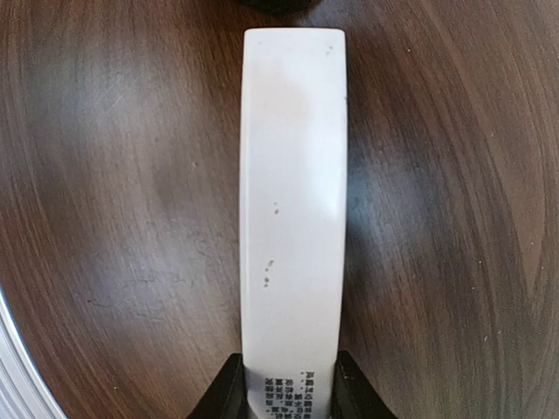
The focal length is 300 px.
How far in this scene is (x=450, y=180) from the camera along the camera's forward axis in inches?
3.98

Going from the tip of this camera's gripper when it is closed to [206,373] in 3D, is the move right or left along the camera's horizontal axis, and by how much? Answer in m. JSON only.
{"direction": "left", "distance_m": 0.035}

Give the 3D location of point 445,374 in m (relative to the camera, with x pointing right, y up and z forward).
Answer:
(0.075, -0.077, 0.108)

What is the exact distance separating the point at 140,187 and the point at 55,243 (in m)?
0.055

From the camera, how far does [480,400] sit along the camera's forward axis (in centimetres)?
10.9

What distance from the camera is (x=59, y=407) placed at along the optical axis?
0.117m

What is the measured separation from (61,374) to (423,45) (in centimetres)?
23.9

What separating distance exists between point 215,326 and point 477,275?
11.0 cm

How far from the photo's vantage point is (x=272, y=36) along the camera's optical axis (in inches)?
2.85

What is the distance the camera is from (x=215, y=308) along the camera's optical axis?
0.107 meters

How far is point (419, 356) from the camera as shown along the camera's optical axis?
10.7cm

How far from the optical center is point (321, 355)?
0.079 metres

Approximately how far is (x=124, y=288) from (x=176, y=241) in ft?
0.110

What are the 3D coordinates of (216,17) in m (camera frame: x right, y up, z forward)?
(-0.027, 0.075, 0.098)

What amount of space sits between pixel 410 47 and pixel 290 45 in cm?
5.7

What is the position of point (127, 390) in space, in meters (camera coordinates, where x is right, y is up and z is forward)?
(-0.077, -0.090, 0.113)

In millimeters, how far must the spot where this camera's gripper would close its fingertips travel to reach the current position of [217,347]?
33

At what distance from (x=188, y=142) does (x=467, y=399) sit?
0.178 m

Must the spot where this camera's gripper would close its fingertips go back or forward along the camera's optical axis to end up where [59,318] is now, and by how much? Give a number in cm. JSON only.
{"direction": "forward", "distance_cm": 1.8}

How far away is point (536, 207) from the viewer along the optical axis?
0.331 ft

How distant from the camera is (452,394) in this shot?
0.109 m

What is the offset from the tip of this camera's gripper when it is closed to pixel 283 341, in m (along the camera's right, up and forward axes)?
(-0.002, 0.016, -0.014)
